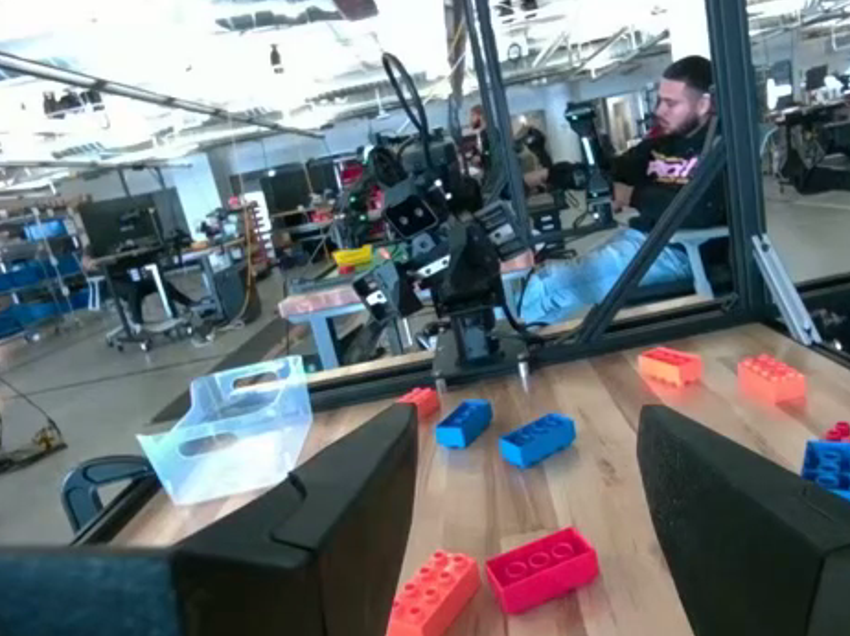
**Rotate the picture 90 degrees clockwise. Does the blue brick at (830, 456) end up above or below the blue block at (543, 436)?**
Below

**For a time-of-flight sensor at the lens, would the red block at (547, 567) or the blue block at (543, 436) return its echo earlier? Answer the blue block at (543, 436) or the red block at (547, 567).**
The red block

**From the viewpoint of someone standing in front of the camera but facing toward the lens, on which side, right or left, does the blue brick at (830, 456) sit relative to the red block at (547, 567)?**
Left

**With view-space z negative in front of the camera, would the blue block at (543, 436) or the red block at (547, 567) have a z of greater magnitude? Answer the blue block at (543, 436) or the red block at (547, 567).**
The blue block

